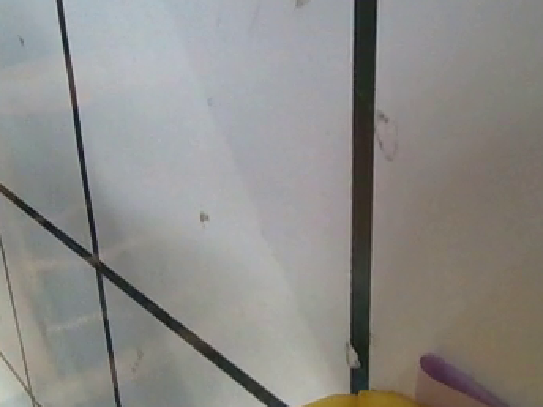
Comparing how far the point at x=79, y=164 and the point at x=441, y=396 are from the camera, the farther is the point at x=79, y=164.
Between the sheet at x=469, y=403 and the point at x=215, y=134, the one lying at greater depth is the point at x=215, y=134.
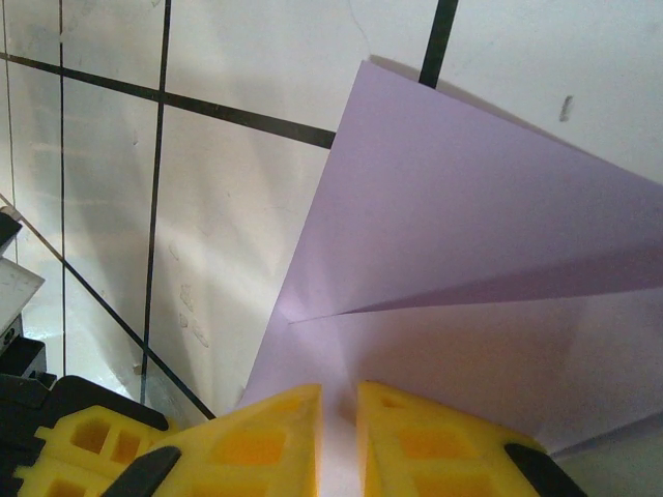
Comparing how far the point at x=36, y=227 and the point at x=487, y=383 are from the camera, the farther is the point at x=36, y=227.
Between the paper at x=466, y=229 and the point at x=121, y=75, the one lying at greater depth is the point at x=121, y=75.
